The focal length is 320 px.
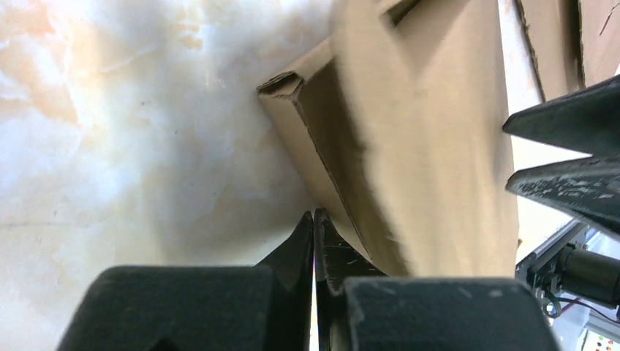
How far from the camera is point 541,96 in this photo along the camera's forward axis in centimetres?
29.5

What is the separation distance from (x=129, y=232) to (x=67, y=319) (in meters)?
0.032

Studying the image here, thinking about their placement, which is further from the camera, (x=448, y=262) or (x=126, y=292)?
(x=448, y=262)

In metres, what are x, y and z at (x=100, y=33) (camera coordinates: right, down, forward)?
(-0.063, -0.041, 0.091)

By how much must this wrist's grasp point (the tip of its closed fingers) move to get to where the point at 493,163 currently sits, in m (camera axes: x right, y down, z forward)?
(0.098, -0.026, 0.024)

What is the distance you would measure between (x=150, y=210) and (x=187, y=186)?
1.4cm

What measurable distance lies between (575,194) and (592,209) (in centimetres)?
1.3

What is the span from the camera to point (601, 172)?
130 mm

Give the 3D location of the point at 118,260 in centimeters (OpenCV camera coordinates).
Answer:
(-6.7, 2.9, 10.6)

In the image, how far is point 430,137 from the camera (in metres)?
0.120

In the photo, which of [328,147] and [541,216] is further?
[541,216]

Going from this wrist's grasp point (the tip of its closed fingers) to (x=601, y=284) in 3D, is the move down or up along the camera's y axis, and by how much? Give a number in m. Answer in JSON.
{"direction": "down", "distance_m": 0.113}

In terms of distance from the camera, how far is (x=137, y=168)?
104 millimetres

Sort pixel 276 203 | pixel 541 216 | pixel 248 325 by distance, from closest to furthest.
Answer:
1. pixel 248 325
2. pixel 276 203
3. pixel 541 216

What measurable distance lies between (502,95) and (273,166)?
14.0cm

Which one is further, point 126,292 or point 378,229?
point 378,229

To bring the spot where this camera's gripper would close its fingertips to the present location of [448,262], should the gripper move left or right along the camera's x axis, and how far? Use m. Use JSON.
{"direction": "right", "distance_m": 0.062}

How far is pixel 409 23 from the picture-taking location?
125mm

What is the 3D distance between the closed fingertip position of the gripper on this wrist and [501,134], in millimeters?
122

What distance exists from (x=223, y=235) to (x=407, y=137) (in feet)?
0.265

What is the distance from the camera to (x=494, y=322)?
31mm

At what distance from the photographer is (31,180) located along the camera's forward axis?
0.088 meters

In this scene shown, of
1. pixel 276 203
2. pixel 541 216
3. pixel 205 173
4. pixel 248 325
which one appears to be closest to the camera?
pixel 248 325

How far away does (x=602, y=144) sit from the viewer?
168 mm

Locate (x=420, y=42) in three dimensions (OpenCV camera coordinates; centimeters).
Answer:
(4.0, -5.0, 11.8)

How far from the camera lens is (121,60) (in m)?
0.095

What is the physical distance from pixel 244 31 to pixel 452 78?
8.3 cm
